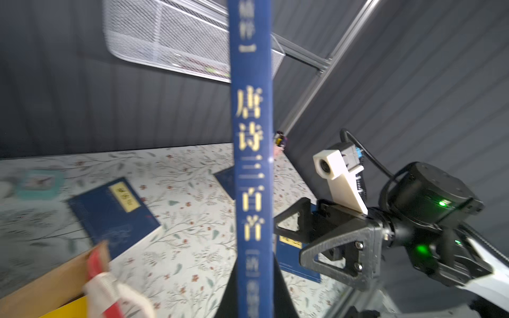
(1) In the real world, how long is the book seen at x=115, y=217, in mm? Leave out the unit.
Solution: 181
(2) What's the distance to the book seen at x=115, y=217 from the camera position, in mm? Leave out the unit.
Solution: 456
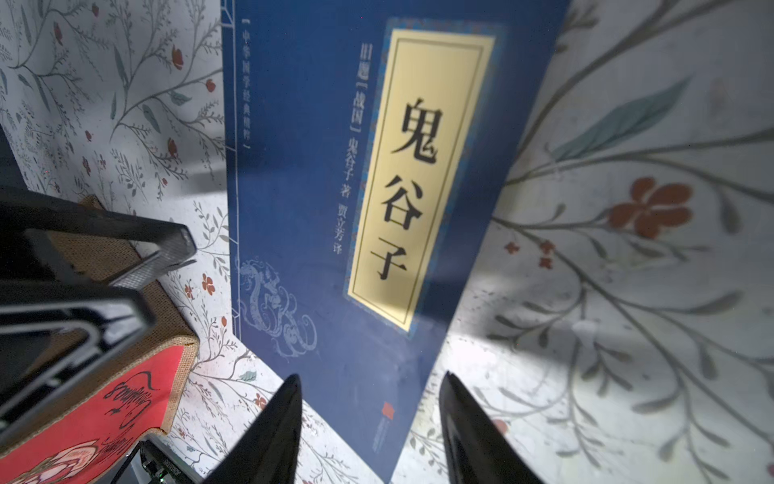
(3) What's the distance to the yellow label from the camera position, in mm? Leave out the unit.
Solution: 84
